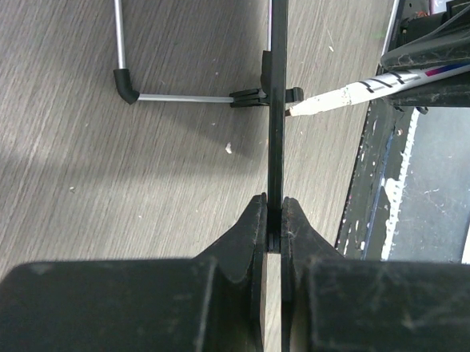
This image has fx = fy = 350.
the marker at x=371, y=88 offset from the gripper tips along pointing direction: 0.05 m
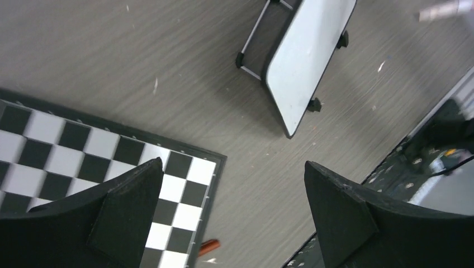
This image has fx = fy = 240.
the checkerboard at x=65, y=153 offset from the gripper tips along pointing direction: 0.10 m
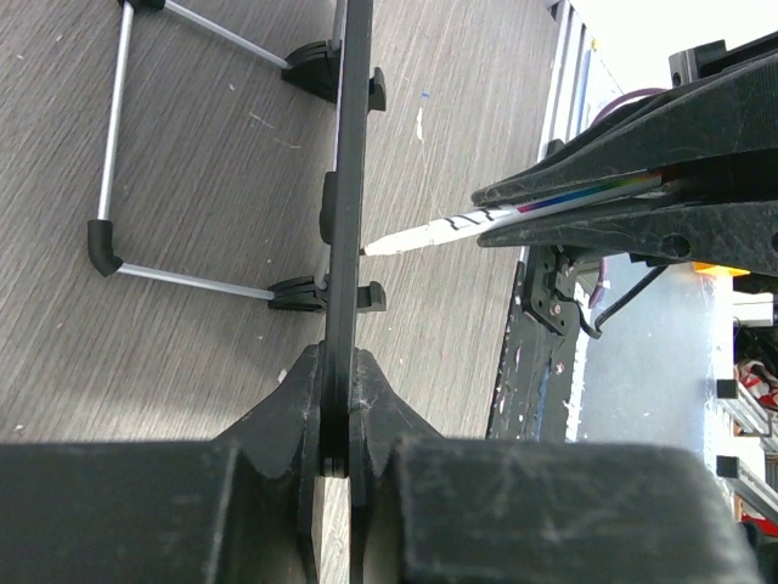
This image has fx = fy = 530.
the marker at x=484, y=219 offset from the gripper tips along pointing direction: 0.08 m
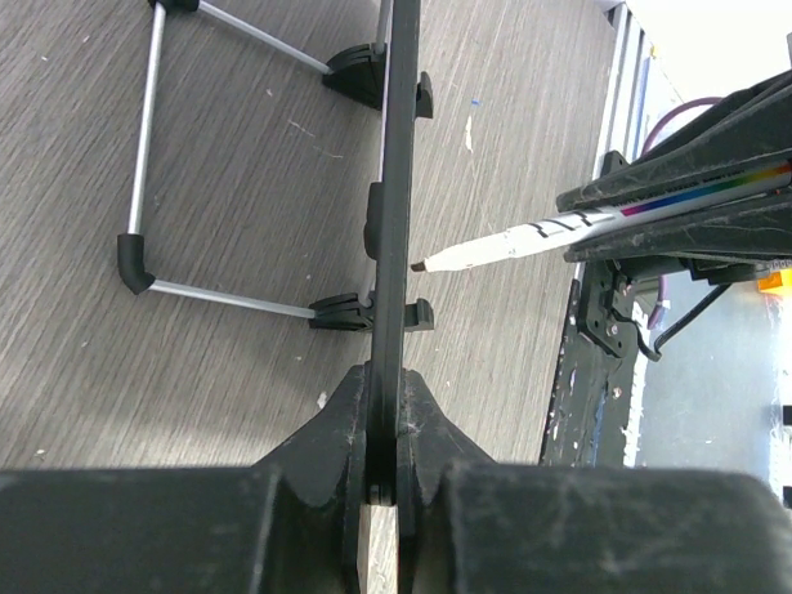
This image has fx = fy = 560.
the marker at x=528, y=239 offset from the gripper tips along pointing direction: 0.05 m
